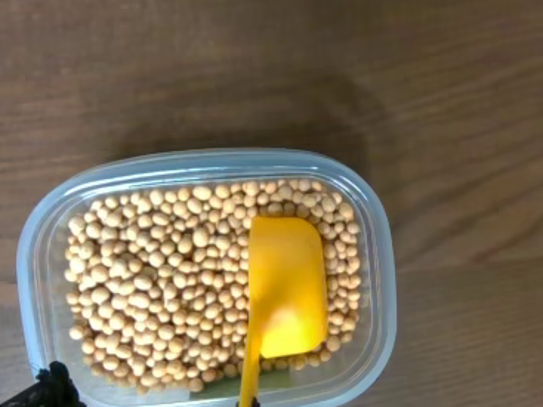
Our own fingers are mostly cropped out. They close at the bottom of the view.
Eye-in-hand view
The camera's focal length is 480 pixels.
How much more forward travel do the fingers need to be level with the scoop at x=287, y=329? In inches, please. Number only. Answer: 3.9
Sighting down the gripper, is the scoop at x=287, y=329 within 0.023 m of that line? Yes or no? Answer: No.
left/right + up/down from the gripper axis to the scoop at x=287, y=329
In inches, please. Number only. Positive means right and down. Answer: [-0.3, 2.2]
